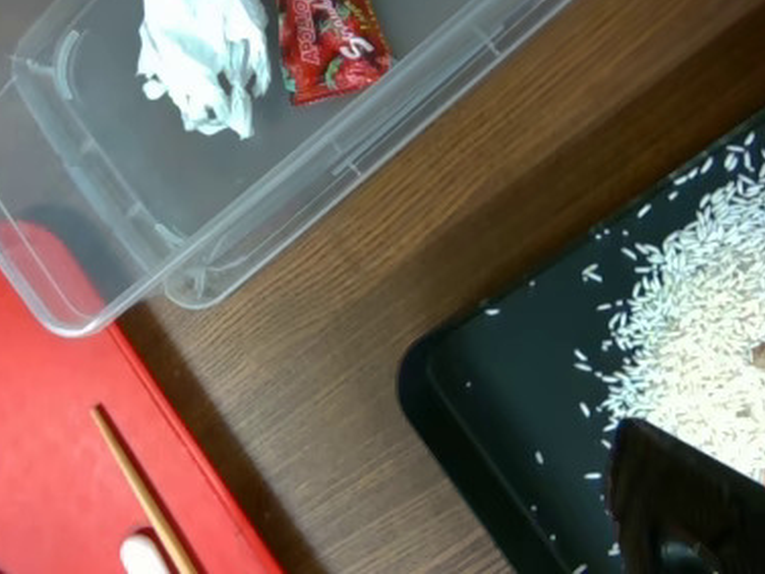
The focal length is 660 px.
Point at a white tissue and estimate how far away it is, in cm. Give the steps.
Pixel: (206, 21)
Opposite edges: (145, 21), (263, 27)
Apparent size = √((263 − 145)² + (27 − 21)²) = 118 px
True size ≈ 5.9 cm
Depth = focal length × true size / apparent size = 660 × 5.9 / 118 = 33.0 cm
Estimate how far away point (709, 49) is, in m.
0.28
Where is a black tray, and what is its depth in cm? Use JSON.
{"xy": [491, 383], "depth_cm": 30.6}
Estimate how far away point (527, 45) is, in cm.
30.2
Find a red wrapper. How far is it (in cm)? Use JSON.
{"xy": [328, 31], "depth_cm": 30.7}
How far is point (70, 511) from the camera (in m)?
0.37
